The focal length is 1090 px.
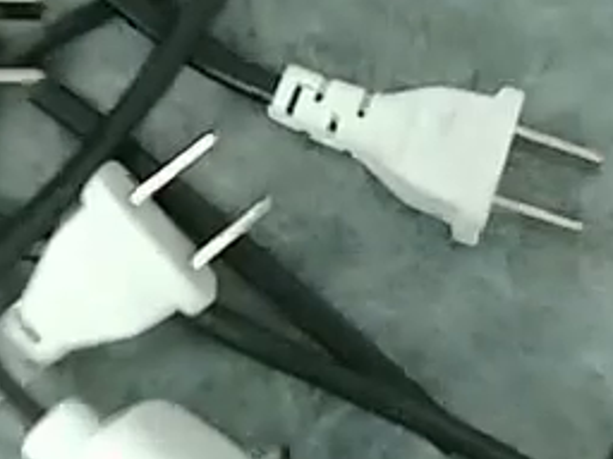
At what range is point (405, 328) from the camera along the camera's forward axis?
0.181 m

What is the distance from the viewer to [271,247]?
17.9 cm

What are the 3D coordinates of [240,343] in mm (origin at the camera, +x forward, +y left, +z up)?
(170, 10, -18)

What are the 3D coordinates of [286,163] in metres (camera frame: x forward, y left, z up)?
(0.179, 0.003, 0.011)

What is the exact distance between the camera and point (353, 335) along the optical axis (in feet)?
0.578

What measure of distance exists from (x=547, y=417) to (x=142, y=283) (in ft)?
0.241

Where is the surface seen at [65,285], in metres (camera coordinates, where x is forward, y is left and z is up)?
(0.163, 0.035, -0.008)

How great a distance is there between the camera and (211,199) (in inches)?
7.00

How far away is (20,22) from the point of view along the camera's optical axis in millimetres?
172

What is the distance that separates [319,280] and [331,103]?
0.029 m

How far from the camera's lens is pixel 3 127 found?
0.572ft

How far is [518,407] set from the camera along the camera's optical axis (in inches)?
7.23

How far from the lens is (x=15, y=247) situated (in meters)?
0.165

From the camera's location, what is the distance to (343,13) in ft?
0.580
